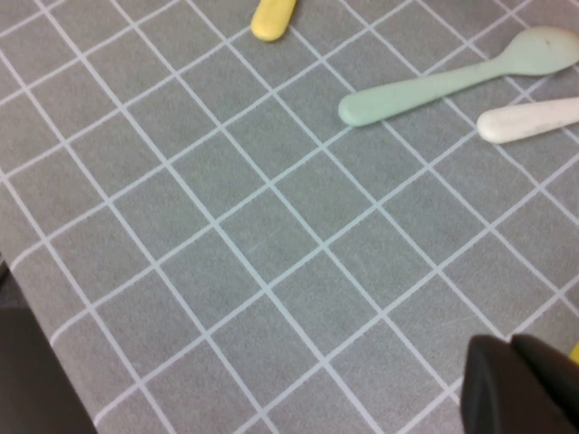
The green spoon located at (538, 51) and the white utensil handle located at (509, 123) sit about 5.4 cm from each other.
